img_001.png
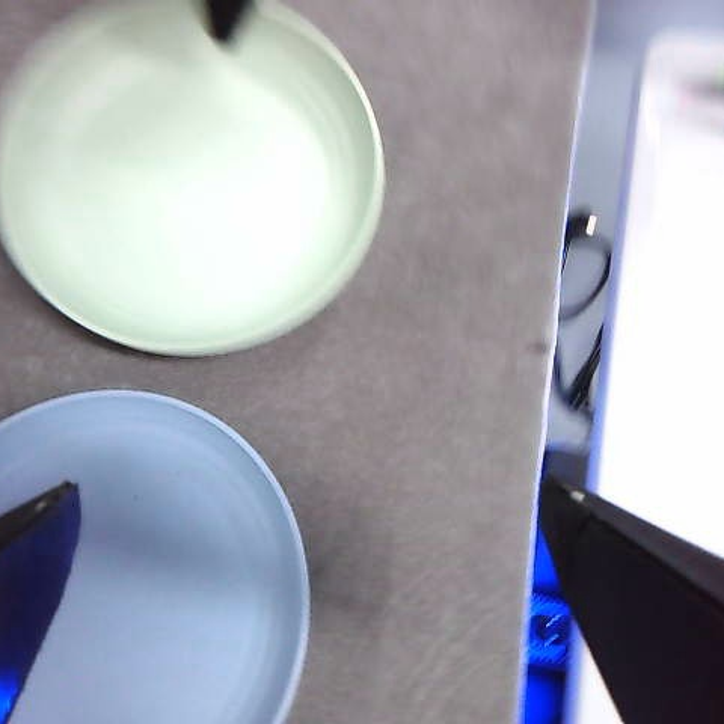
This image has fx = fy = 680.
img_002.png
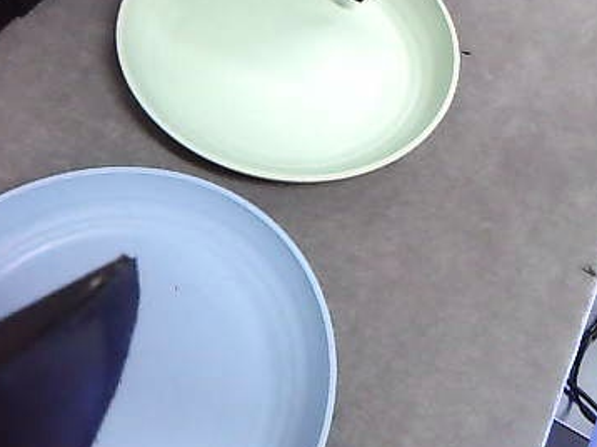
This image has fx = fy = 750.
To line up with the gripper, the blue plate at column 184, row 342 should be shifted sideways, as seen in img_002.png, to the right.
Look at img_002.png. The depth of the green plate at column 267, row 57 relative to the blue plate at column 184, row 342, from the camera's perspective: farther.
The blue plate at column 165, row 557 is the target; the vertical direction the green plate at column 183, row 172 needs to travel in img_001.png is down.
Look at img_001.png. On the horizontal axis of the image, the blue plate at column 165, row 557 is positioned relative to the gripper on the left.
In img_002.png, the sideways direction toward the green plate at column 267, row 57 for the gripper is left.
